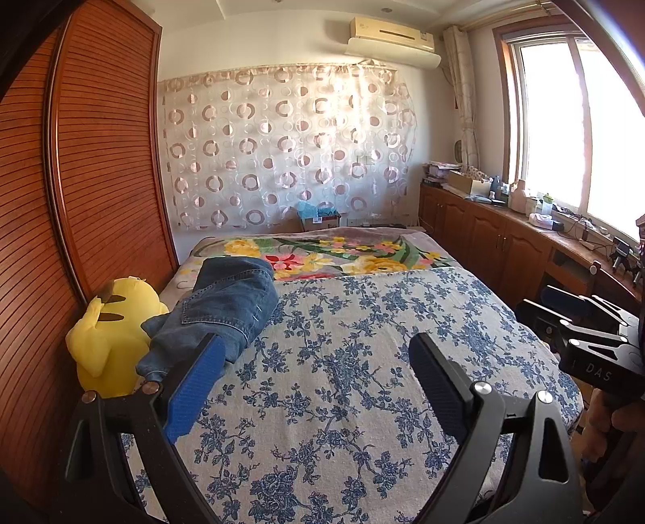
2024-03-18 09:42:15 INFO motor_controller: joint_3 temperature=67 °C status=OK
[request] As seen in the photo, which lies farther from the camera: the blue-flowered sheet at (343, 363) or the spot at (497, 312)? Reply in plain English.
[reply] The spot at (497, 312) is the farther one.
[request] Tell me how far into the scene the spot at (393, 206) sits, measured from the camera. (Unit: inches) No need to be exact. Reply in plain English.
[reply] The depth is 82 inches.
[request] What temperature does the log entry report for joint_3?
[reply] 67 °C
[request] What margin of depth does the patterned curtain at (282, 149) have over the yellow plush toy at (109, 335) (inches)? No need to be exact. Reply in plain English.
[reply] Roughly 53 inches farther from the camera.
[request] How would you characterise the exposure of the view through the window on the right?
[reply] Overexposed, almost entirely white
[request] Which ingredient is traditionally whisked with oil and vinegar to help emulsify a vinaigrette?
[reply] Mustard
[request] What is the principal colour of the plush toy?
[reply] Yellow
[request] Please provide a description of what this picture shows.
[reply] The picture shows a bedroom with a patterned bed, folded denim and a soft toy upon it, wooden furniture on both sides, a bright window, and black gripper parts in the foreground.
